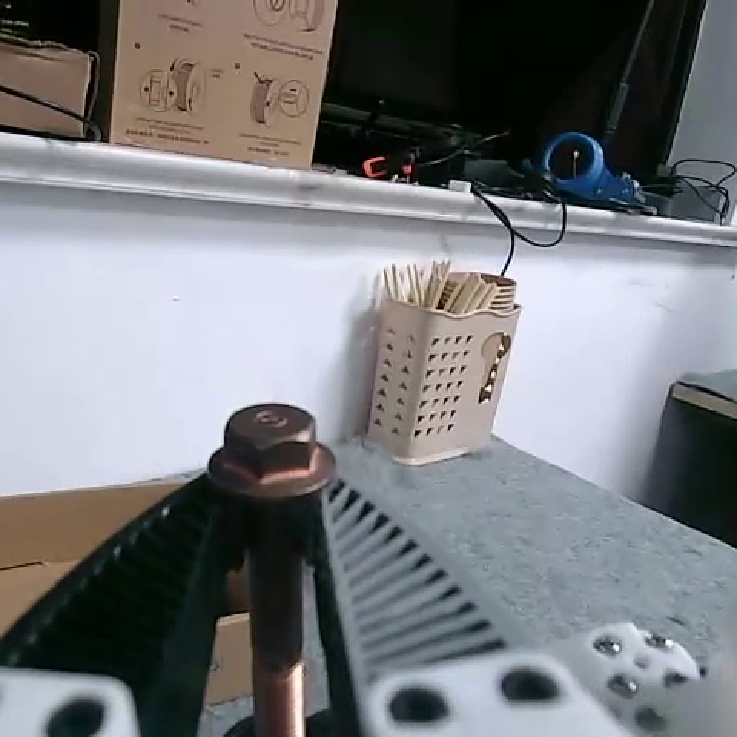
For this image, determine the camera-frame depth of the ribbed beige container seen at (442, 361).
Approx. 625 millimetres.

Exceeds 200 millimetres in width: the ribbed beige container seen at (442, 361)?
No.

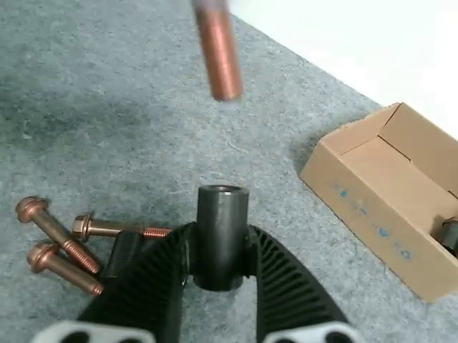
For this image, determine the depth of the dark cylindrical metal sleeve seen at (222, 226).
Approx. 113 millimetres.

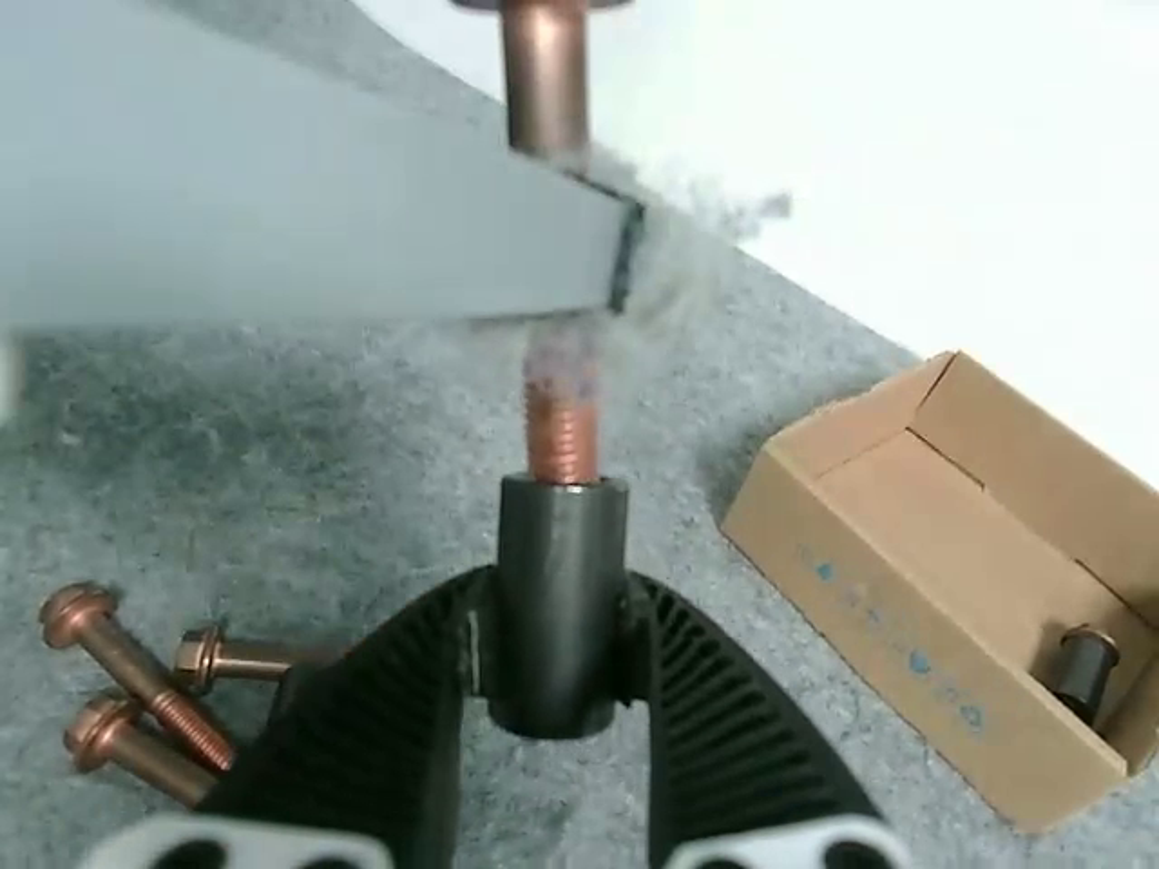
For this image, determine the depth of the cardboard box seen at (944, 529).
Approx. 369 millimetres.

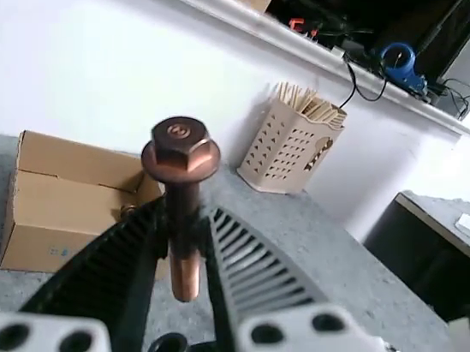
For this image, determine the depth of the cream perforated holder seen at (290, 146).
Approx. 629 millimetres.

